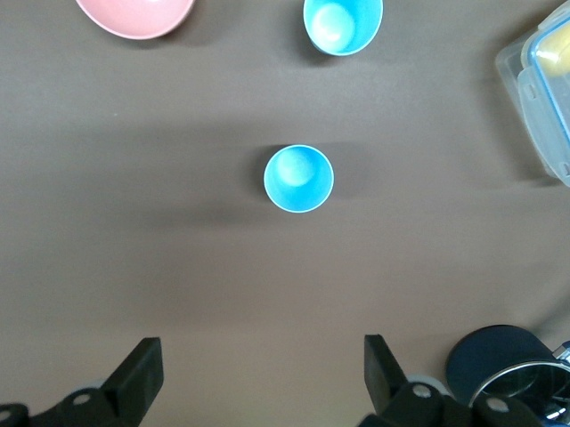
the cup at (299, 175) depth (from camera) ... 45 cm
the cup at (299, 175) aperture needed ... 8 cm
